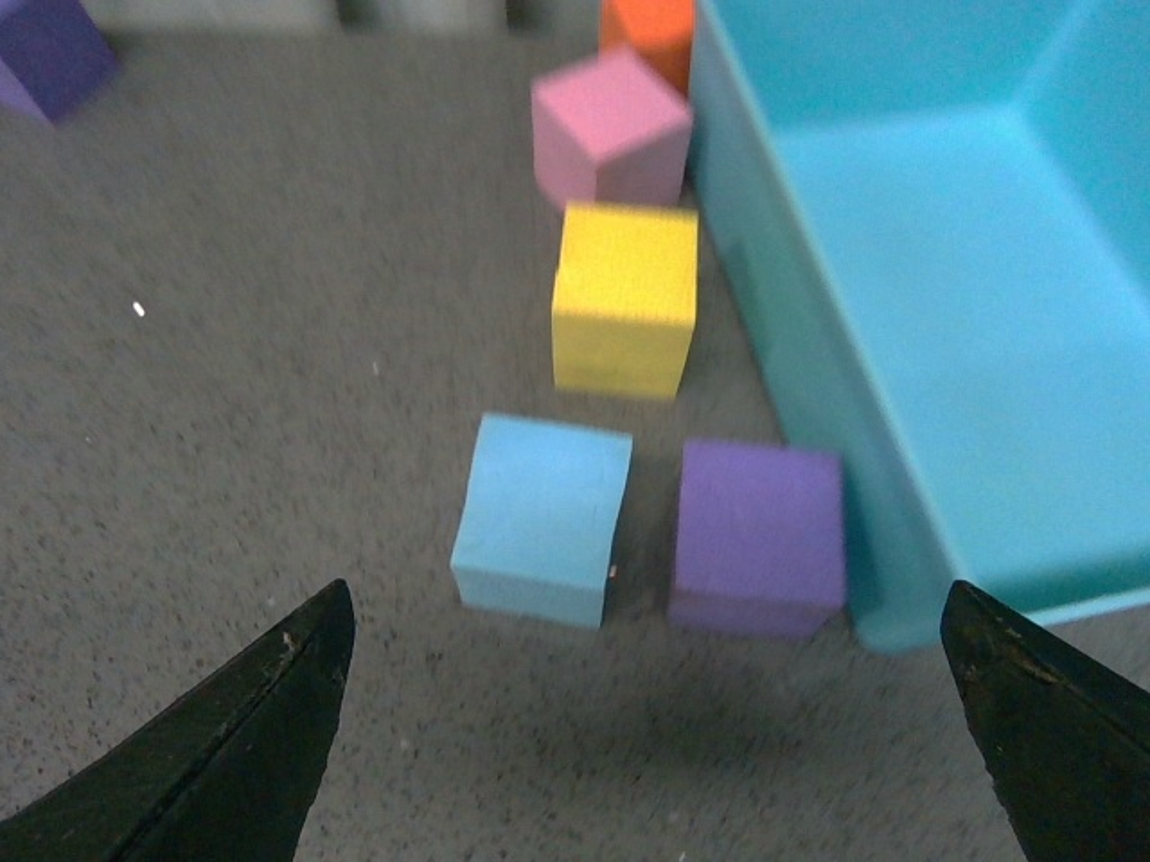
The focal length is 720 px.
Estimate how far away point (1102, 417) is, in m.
0.34
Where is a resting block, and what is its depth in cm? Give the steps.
Location: (608, 121)
Edges: (534, 130), (690, 125)
Size in the image = sqrt((690 - 534)^2 + (130 - 125)^2) = 156 px
Actual size: about 7.8 cm
Distance = focal length * actual size / size in the image = 720 * 7.8 / 156 = 36.0 cm
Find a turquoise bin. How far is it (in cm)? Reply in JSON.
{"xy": [920, 171], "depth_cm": 40.8}
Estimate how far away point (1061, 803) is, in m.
0.08
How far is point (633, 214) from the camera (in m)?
0.31
